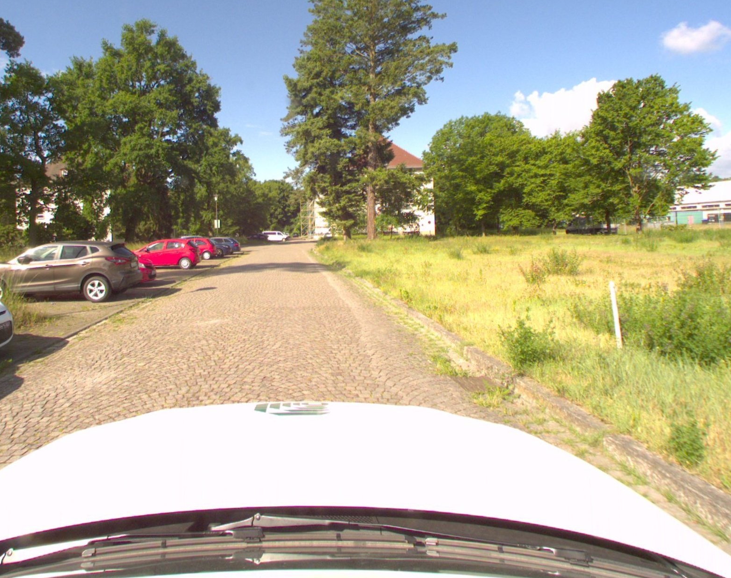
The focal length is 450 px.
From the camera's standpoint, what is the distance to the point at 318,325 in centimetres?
770

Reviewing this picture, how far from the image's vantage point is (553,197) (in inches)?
1810

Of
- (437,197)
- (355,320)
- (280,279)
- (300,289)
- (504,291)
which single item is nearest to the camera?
(355,320)

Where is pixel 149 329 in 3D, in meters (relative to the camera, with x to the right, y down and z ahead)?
(-3.85, 0.73, 7.64)

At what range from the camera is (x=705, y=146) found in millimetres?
36020

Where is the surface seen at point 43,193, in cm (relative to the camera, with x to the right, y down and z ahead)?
(-3226, -913, 3988)

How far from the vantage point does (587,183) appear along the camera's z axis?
1474 inches

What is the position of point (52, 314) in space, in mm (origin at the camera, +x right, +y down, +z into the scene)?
(-6882, 617, 9067)

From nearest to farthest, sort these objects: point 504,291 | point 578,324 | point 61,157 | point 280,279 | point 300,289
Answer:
point 578,324 < point 504,291 < point 300,289 < point 280,279 < point 61,157

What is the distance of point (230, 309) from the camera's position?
365 inches

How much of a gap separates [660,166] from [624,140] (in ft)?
13.5

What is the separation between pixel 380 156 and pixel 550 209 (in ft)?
54.5

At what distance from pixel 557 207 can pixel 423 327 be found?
140 feet

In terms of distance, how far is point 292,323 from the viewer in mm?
7793

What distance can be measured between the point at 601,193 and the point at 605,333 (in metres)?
32.1

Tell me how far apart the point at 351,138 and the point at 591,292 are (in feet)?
111

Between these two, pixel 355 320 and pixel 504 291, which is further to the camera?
pixel 504 291

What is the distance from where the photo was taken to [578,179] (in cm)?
3947

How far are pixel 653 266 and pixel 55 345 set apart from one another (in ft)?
56.1

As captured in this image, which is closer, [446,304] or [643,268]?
[446,304]

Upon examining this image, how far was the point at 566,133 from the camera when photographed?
46.0 m

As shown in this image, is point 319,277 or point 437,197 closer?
point 319,277

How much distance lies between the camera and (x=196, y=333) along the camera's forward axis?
23.2 feet
